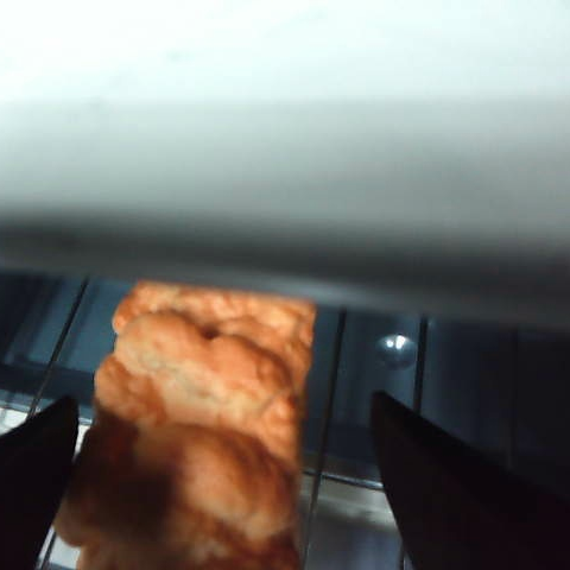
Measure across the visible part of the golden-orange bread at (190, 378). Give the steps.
Real span ≈ 4.2 cm
Endpoints: (112, 356), (299, 410)
Span in pixels = √((299 − 112)² + (410 − 356)²) = 195 px
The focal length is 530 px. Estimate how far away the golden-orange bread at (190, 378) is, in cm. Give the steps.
Depth = focal length × real span / span in pixels = 530 × 4.2 / 195 = 11.4 cm
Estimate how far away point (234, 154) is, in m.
0.06
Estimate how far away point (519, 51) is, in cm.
4.7
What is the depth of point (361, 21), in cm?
4.9
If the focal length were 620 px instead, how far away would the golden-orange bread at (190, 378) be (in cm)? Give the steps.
Depth = focal length × real span / span in pixels = 620 × 4.2 / 195 = 13.4 cm
